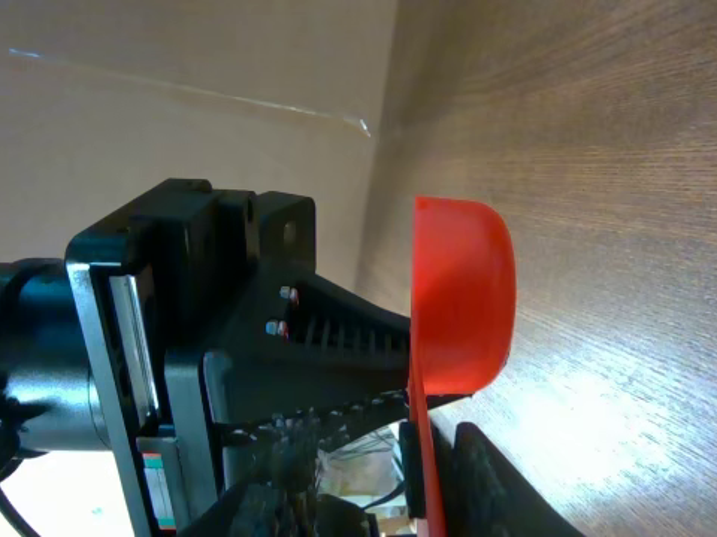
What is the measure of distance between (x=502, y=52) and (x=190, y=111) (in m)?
0.52

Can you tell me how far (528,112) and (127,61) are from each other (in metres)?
0.62

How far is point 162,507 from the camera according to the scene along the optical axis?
0.448 feet

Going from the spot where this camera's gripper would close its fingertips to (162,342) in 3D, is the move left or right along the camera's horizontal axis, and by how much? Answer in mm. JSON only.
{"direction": "left", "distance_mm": 55}

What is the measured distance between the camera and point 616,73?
0.28 meters

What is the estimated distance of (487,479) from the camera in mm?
68

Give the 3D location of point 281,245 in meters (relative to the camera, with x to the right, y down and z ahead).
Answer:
(-0.030, -0.009, 0.196)

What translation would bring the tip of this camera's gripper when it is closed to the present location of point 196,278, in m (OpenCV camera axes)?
(-0.048, -0.032, 0.037)

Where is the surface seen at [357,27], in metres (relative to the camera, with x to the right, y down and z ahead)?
(0.000, -0.388, 0.777)

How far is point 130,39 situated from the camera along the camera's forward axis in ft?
2.39

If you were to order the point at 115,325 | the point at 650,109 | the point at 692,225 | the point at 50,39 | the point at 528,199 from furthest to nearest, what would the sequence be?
1. the point at 50,39
2. the point at 528,199
3. the point at 650,109
4. the point at 692,225
5. the point at 115,325

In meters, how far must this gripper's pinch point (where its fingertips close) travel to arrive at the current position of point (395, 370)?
0.04

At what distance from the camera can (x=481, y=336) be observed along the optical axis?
4.63 inches

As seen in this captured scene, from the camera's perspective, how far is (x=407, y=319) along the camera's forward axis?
0.529 ft

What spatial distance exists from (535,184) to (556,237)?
52 millimetres

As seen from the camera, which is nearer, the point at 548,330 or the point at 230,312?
the point at 230,312

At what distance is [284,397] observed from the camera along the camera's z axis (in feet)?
0.42

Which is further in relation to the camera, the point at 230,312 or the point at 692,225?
the point at 692,225

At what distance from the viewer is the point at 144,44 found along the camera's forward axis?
0.73m

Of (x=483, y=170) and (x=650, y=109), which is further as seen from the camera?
(x=483, y=170)

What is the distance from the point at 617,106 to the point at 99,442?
0.30m

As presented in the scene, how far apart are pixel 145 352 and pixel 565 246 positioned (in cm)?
27.0

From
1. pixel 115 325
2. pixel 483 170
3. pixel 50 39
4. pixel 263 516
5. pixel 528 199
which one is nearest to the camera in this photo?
pixel 263 516

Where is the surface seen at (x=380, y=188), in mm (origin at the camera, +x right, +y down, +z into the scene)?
(35, -125, 759)

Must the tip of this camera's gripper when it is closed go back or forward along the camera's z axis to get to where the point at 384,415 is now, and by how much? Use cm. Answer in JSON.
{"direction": "forward", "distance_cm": 4.6}

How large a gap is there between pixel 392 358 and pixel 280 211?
8.4cm

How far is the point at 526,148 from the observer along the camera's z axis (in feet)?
1.21
